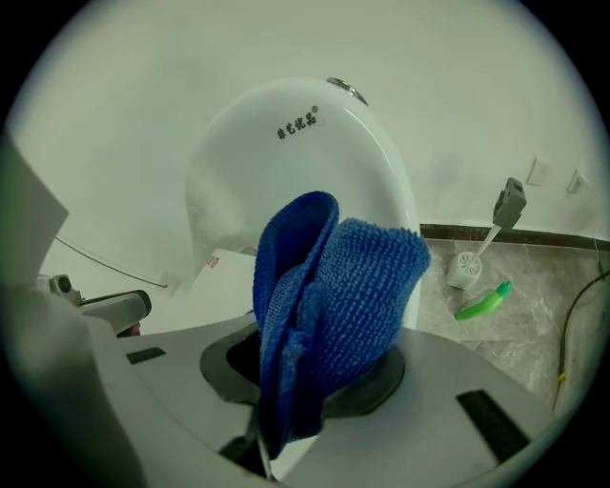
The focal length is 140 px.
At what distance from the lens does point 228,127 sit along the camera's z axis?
13.4 centimetres

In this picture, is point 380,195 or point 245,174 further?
point 245,174

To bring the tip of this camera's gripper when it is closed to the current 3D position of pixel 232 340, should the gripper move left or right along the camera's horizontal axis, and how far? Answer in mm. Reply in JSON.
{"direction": "left", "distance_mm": 27}

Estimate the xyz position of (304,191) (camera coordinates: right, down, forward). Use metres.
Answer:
(-0.001, -0.052, 0.145)

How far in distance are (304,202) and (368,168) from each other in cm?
5.7

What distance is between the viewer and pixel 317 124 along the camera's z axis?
0.096 m

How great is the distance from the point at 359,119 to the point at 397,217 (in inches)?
2.95

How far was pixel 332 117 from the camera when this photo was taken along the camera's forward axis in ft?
0.285

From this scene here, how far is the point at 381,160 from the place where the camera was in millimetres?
85

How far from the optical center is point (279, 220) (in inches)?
3.26

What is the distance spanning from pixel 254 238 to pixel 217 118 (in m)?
0.185

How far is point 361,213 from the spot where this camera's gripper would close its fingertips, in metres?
0.095

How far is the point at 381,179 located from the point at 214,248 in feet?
1.086

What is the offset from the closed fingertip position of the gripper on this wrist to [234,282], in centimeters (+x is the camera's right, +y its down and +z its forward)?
(-9.6, 0.8, 8.8)

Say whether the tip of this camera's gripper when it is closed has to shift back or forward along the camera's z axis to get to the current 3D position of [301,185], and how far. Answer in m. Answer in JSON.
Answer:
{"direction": "forward", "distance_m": 0.036}

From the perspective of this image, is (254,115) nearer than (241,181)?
Yes

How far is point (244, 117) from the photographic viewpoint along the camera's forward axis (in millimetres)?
120

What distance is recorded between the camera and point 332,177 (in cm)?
11.9

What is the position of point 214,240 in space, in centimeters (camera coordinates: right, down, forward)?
(-19.8, -0.1, 28.5)

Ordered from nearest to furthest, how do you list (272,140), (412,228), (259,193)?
(412,228)
(272,140)
(259,193)

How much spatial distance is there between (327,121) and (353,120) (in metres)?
0.020

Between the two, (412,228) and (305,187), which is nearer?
(412,228)

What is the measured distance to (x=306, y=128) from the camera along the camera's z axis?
102mm

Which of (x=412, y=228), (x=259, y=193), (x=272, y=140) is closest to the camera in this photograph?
(x=412, y=228)

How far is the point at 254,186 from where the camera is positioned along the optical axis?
178mm

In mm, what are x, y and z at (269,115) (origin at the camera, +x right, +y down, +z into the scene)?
(-35, -121, 110)

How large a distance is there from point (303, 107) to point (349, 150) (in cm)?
5.3
